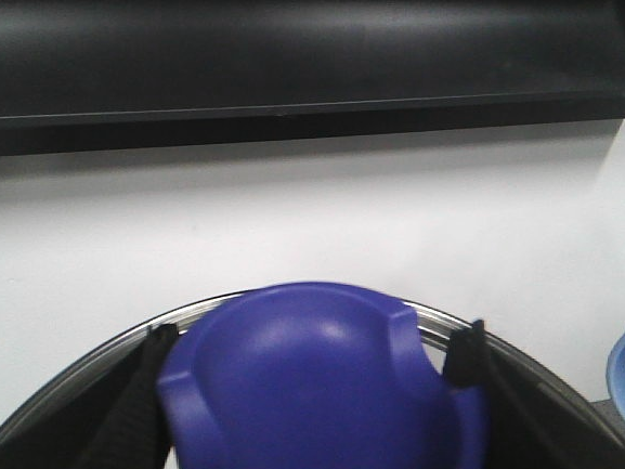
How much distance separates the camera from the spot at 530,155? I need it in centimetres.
44.4 centimetres
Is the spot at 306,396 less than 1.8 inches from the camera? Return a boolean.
false
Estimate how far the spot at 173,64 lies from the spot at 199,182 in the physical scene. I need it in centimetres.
9.5 centimetres
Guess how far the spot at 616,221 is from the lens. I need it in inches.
19.0 inches
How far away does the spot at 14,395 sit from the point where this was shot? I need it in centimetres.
41.3 centimetres
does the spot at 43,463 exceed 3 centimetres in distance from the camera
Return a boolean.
true
